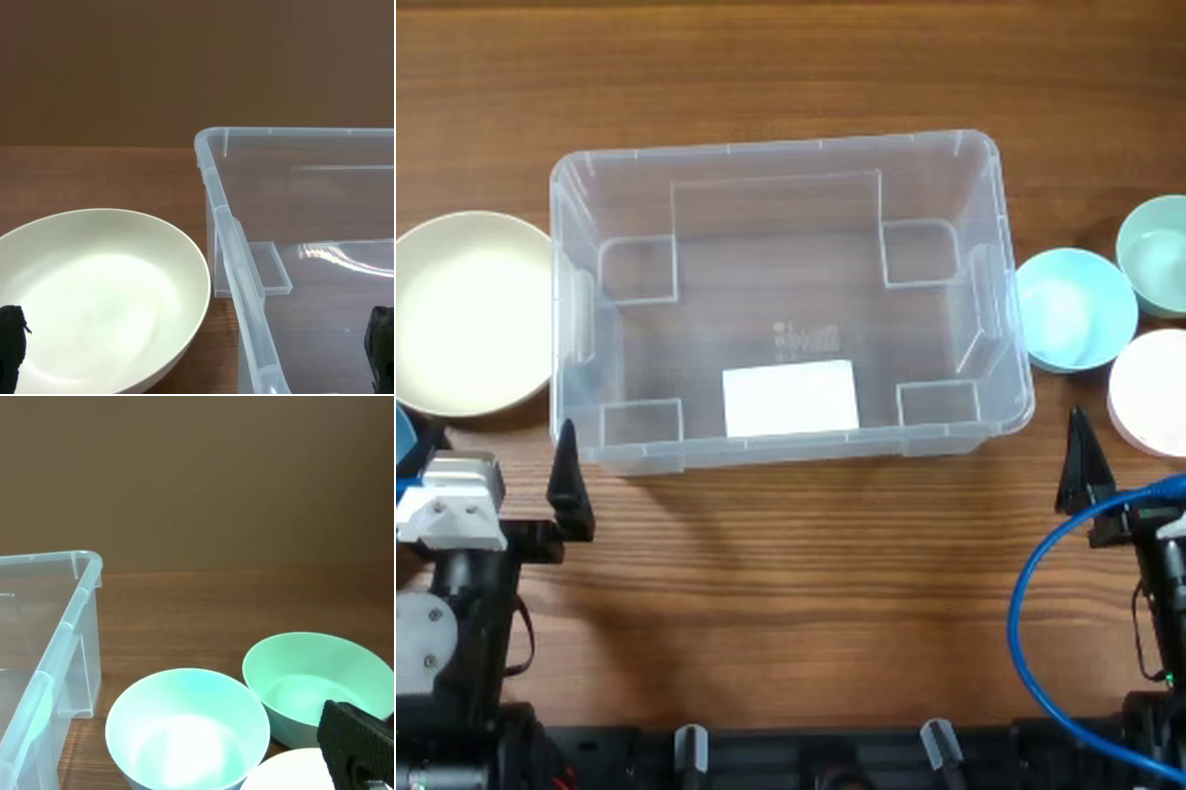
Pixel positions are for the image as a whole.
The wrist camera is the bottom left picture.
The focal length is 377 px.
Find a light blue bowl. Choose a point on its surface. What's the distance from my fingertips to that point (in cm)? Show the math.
Where the fingertips would meet: at (148, 717), depth ~ 9.5 cm
Light blue bowl: at (187, 727), depth ~ 32.4 cm
Forward = object depth - fingertip depth = 32.4 - 9.5 = 22.9 cm
Right of the fingertips ~ 3.3 cm
Down from the fingertips ~ 9.3 cm
Total distance = sqrt(forward**2 + right**2 + down**2) = sqrt(22.9**2 + 3.3**2 + 9.3**2) = 24.9 cm
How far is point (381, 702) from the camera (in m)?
0.292
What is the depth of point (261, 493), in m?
0.568
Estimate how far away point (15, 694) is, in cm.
38.3
